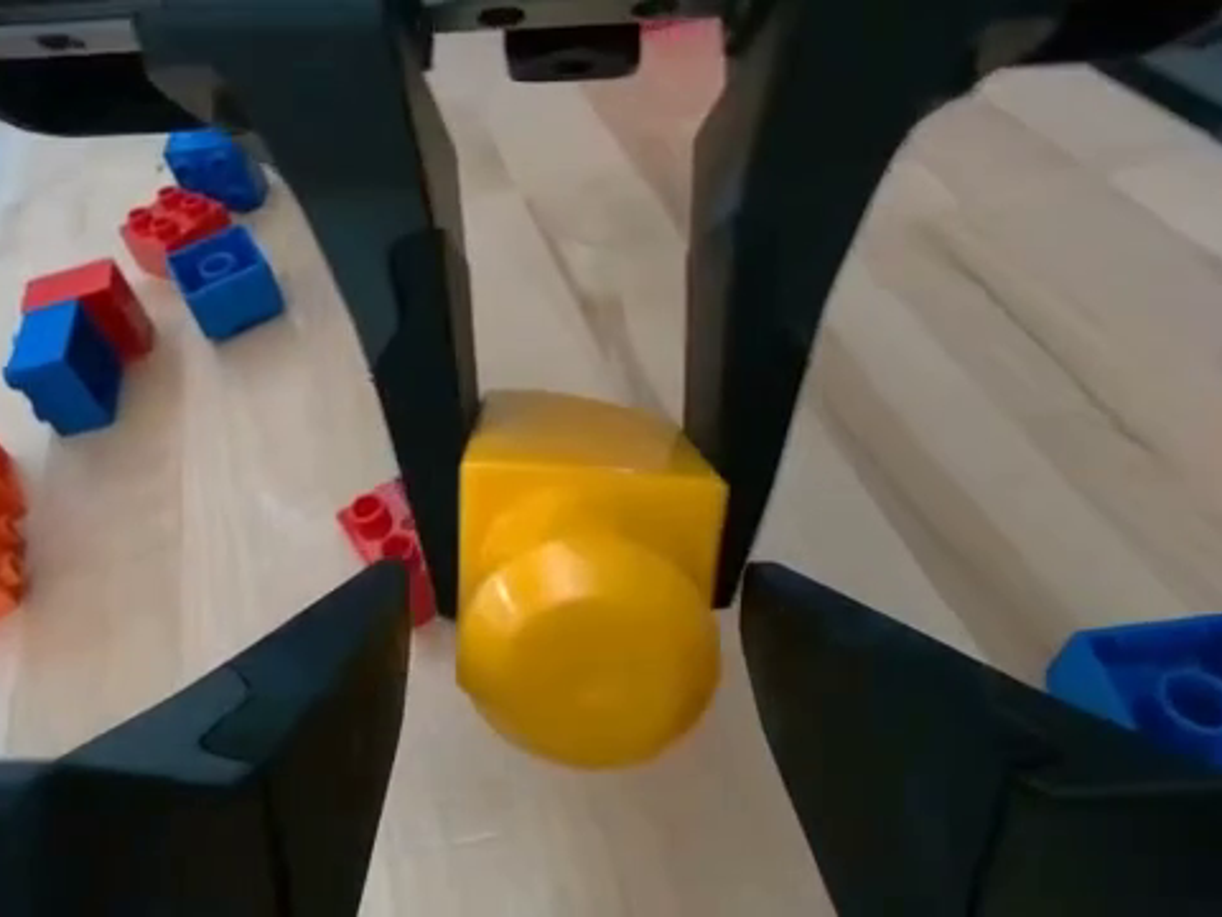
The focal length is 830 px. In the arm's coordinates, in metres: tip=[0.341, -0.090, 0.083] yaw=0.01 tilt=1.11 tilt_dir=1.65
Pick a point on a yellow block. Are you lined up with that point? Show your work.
Yellow block: at (594, 492)
Where the gripper would land, going straight down: (579, 610)
Gap right in the picture: about 0.004 m
Gap up in the picture: about 0.000 m
Picture right, in the arm's axes = (cos(yaw), sin(yaw)) = (cos(0.01), sin(0.01)) = (1.000, 0.010)
Picture up, in the arm's axes = (-sin(yaw), cos(yaw)) = (-0.010, 1.000)
Move = gap right * picture right + gap up * picture up = 0.004 * (1.000, 0.010) + 0.000 * (-0.010, 1.000) = (0.004, 0.000) m
New position = tip + move = (0.341, -0.090) + (0.004, 0.000) = (0.345, -0.090) m
Distance to move = sqrt(0.004^2 + 0.000^2) = 0.004 m
Lined up (within 0.02 m)? 0.004 < 0.02, so yes
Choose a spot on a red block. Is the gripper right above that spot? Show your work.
Red block: at (92, 281)
Where the gripper would land, going straight down: (579, 610)
Gap right in the picture: about -0.160 m
Gap up in the picture: about 0.181 m
Picture right, in the arm's axes = (cos(yaw), sin(yaw)) = (cos(0.01), sin(0.01)) = (1.000, 0.010)
Picture up, in the arm's axes = (-sin(yaw), cos(yaw)) = (-0.010, 1.000)
Move = gap right * picture right + gap up * picture up = -0.160 * (1.000, 0.010) + 0.181 * (-0.010, 1.000) = (-0.162, 0.179) m
New position = tip + move = (0.341, -0.090) + (-0.162, 0.179) = (0.179, 0.089) m
Distance to move = sqrt((-0.162)^2 + 0.179^2) = 0.241 m
Lined up (within 0.02 m)? 0.241 >= 0.02, so no
